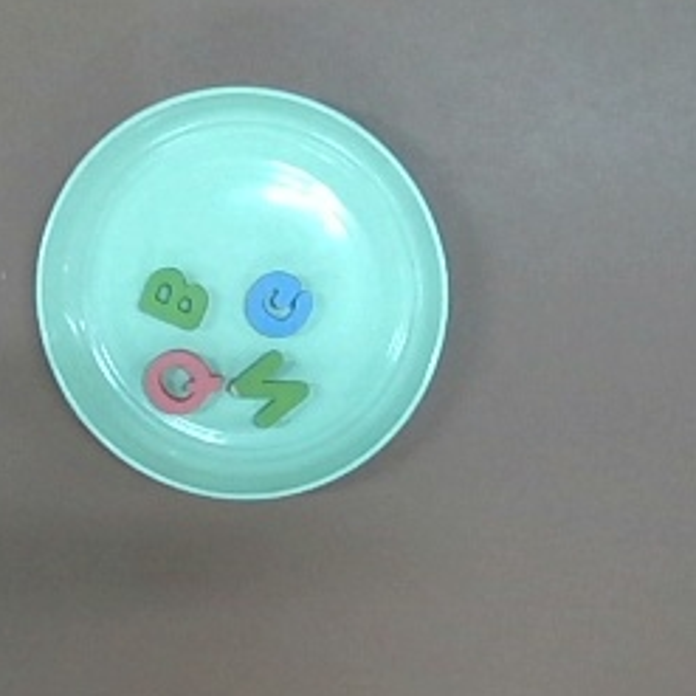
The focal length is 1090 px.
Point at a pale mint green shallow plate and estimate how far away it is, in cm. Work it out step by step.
Position in the image: (243, 266)
Opposite edges: (242, 88), (242, 497)
Apparent span = 497 - 88 = 409 px
Physical span ≈ 19.8 cm
Distance from the camera = focal length * physical span / apparent span = 1090 * 19.8 / 409 = 52.8 cm
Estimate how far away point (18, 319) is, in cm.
55.3
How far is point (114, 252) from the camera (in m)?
0.541
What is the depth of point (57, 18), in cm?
52.4
